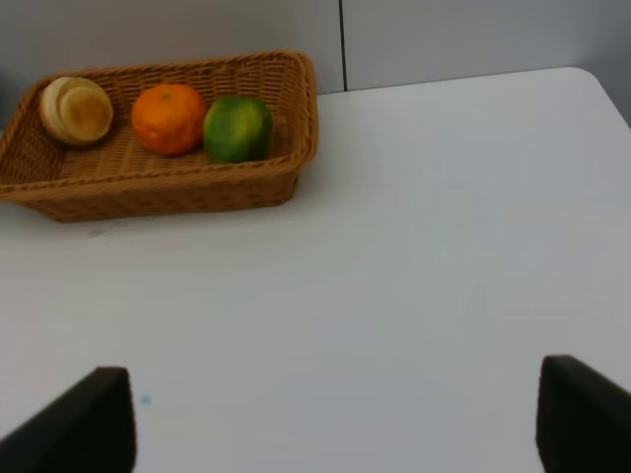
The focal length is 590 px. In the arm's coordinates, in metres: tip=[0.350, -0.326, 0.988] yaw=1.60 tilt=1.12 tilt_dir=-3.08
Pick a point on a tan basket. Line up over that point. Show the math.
Tan basket: at (159, 188)
Going straight down, the gripper lands: below the picture
Offset right in the picture: about -0.150 m
Offset up in the picture: about 0.310 m
Picture right, in the arm's axes = (cos(yaw), sin(yaw)) = (cos(1.60), sin(1.60)) = (-0.029, 1.000)
Picture up, in the arm's axes = (-sin(yaw), cos(yaw)) = (-1.000, -0.029)
Move = offset right * picture right + offset up * picture up = -0.150 * (-0.029, 1.000) + 0.310 * (-1.000, -0.029) = (-0.306, -0.159) m
New position = tip + move = (0.350, -0.326) + (-0.306, -0.159) = (0.044, -0.485) m
Length of the move = sqrt((-0.306)^2 + (-0.159)^2) = 0.345 m
Lined up to begin with (within 0.02 m)? 0.345 >= 0.02, so no
